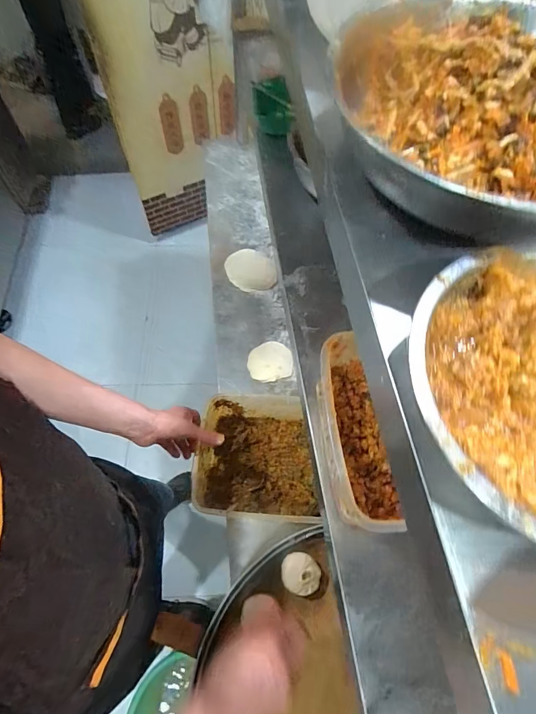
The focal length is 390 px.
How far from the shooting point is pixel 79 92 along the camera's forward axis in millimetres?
1408

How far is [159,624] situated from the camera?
589mm

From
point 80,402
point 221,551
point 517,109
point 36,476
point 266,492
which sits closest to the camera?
point 517,109

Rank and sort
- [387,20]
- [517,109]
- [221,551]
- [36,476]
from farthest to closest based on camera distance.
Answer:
[221,551] > [36,476] > [387,20] > [517,109]

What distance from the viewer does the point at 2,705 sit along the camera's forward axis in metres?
0.256

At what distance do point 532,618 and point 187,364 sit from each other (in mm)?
1451

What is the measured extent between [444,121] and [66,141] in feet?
5.552

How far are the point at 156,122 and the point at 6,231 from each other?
662mm

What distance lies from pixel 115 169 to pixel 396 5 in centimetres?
158.5

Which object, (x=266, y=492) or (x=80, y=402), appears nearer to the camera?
(x=80, y=402)

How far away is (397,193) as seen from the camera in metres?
0.257

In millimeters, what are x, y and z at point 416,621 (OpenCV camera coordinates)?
(152, 270, 395)

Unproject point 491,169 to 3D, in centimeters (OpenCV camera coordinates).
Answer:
(15.5, -13.0, 27.4)

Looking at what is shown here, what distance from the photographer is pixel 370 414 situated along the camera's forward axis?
0.464m

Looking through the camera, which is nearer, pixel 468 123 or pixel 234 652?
pixel 468 123

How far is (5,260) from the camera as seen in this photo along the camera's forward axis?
54.78 inches

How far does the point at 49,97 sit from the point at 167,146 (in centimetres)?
60.7

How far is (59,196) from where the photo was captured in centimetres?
145.4

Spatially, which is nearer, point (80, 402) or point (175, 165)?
point (80, 402)

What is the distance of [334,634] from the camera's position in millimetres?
594

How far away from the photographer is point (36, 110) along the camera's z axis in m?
1.484

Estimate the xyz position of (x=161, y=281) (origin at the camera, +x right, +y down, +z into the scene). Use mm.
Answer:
(-437, -308, 1619)

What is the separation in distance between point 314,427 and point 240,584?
299 mm
